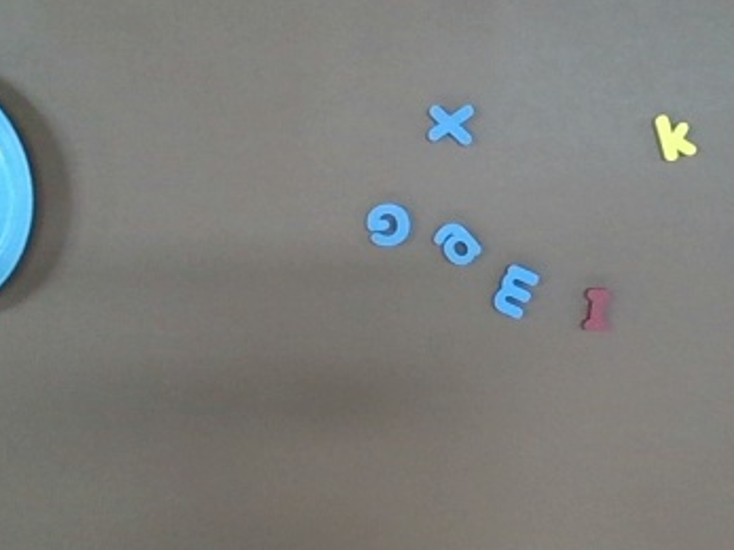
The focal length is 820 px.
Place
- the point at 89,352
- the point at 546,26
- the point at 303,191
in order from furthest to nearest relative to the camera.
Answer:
the point at 89,352, the point at 303,191, the point at 546,26

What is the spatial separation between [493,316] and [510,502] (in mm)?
150

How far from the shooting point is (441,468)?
63.6 centimetres

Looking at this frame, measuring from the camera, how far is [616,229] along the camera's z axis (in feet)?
1.943

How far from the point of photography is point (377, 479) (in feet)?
2.111

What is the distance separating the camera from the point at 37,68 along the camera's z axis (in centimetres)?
63.2

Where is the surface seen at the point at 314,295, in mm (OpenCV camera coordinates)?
(-39, 16, 629)

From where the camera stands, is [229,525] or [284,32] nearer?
[284,32]

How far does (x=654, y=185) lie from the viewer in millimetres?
584

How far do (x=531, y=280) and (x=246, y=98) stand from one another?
25.0 cm

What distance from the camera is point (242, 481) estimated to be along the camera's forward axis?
65.8 cm

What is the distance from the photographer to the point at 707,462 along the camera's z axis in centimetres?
60.7

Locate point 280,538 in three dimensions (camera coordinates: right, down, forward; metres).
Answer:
(-0.070, 0.214, 0.662)

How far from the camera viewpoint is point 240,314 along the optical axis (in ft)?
2.096

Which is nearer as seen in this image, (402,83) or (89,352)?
(402,83)

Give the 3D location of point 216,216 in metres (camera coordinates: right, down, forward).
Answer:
(-0.113, -0.044, 0.630)

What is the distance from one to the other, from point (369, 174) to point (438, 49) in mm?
103

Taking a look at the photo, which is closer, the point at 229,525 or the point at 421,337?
the point at 421,337

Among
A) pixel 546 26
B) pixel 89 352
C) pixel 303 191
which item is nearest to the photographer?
pixel 546 26

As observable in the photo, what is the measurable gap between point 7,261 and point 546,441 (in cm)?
43.3

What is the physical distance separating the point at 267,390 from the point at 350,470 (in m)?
0.091

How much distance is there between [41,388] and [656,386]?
0.484 m

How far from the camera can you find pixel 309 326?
633 millimetres
